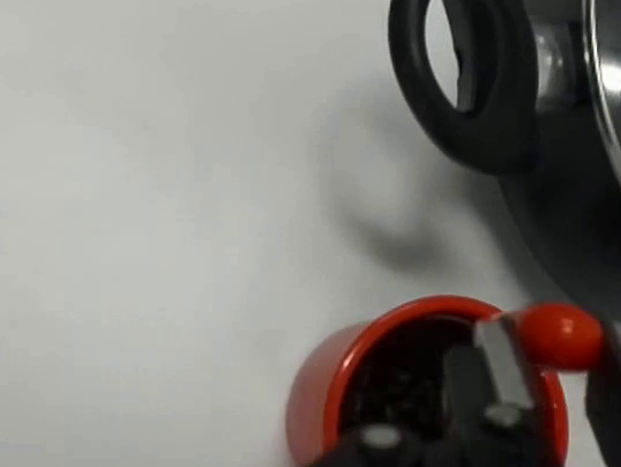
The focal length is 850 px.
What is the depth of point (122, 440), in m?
0.33
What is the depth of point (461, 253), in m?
0.39
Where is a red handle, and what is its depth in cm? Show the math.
Position in the image: (560, 336)
Opposite edges: (518, 337), (603, 337)
Size in the image = 603 - 518 = 85 px
Physical size: about 1.6 cm
Depth = focal length * physical size / size in the image = 850 * 1.6 / 85 = 16.0 cm
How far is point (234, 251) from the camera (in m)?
0.35
